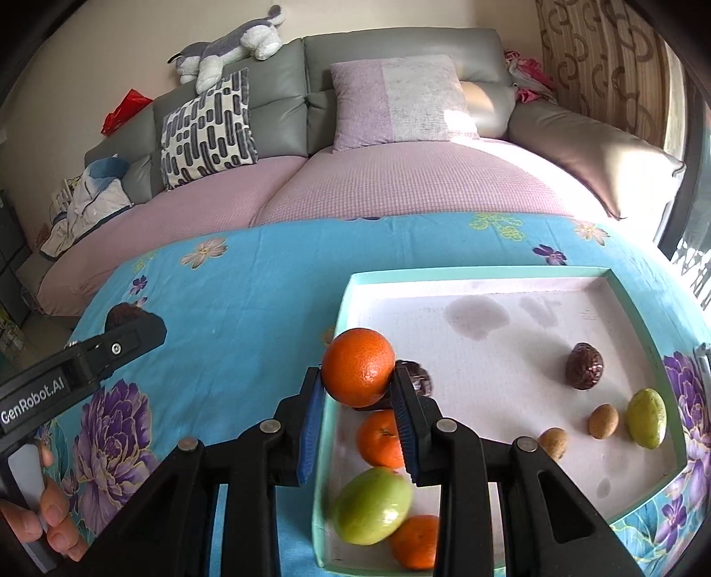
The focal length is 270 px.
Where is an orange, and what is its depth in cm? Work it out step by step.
Pixel: (359, 361)
Opposite edges: (343, 404), (370, 329)
Span in the image = √((370 − 343)² + (404 − 329)²) = 80 px
Real span ≈ 3.4 cm
Distance = focal length × real span ÷ span in the image = 270 × 3.4 ÷ 80 = 11.5 cm
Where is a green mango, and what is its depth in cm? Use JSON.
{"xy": [373, 503], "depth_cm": 11.3}
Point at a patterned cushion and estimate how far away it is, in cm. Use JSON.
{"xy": [205, 137], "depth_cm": 67.2}
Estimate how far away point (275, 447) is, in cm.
7.4
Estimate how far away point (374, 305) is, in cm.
25.4
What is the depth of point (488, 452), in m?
0.07
